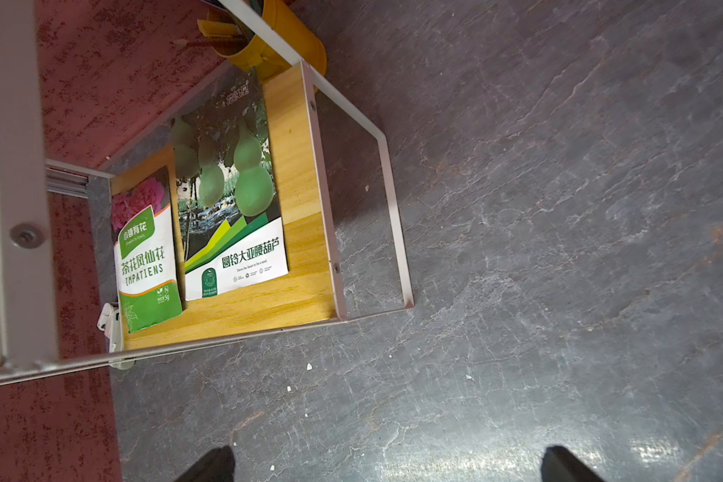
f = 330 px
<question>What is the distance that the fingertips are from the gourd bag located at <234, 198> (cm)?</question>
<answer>26.6 cm.</answer>
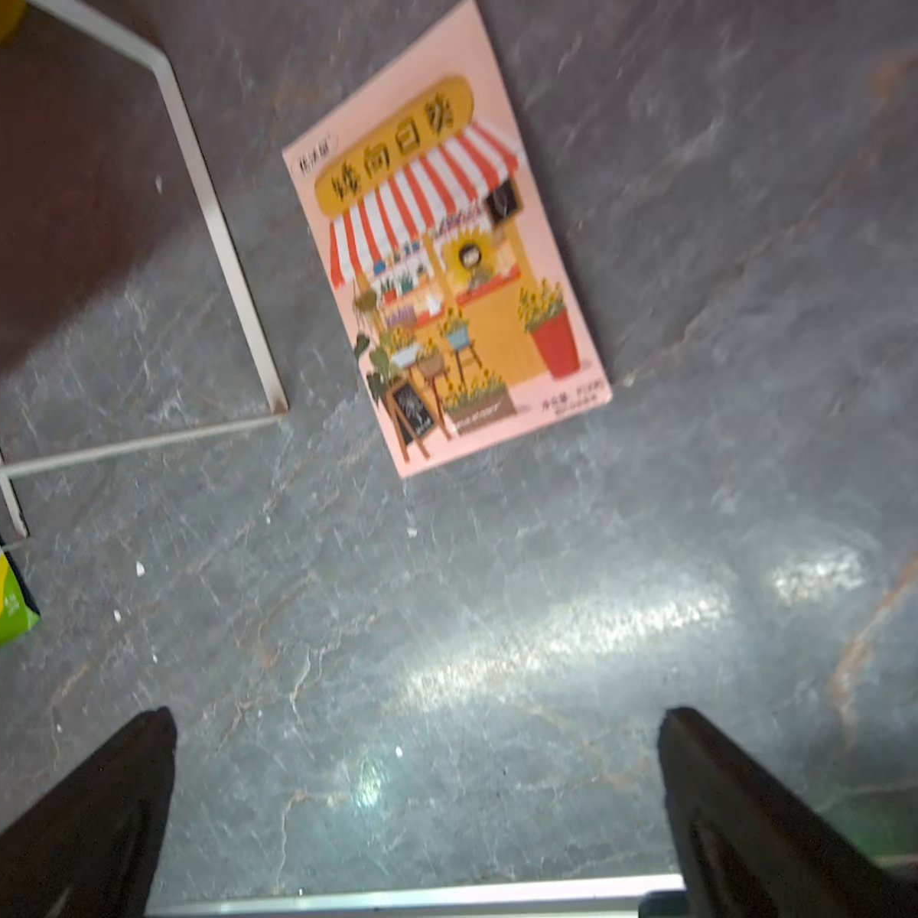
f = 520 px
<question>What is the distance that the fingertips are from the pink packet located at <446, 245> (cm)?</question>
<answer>20.6 cm.</answer>
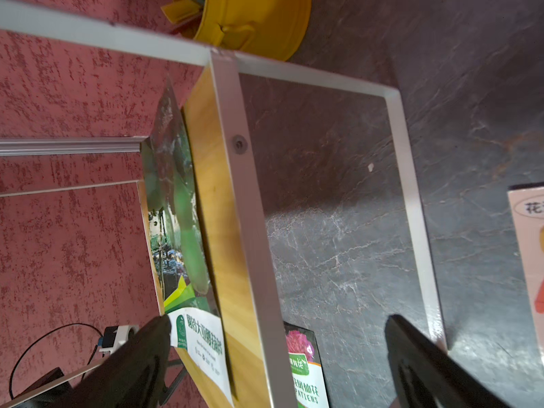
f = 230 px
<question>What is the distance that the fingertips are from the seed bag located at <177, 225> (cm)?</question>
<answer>9.8 cm.</answer>
